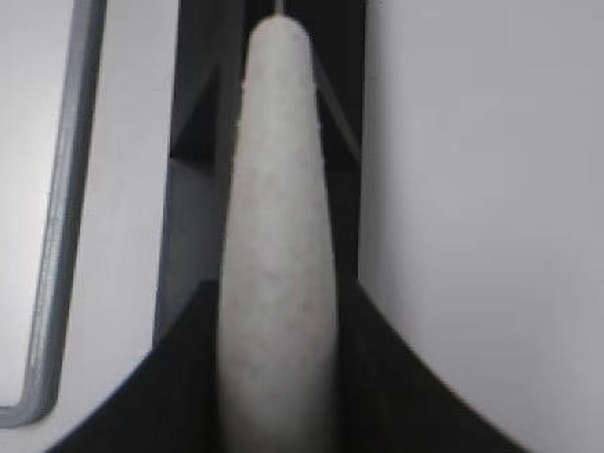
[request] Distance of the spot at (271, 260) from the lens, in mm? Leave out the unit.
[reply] 96
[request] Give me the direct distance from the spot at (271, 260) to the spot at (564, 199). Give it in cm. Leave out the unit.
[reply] 21.5
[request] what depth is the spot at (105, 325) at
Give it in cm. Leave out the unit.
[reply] 26.5
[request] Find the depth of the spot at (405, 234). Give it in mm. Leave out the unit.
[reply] 275
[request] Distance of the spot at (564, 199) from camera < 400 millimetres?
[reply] Yes.
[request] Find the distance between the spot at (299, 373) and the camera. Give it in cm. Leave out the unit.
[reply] 9.0
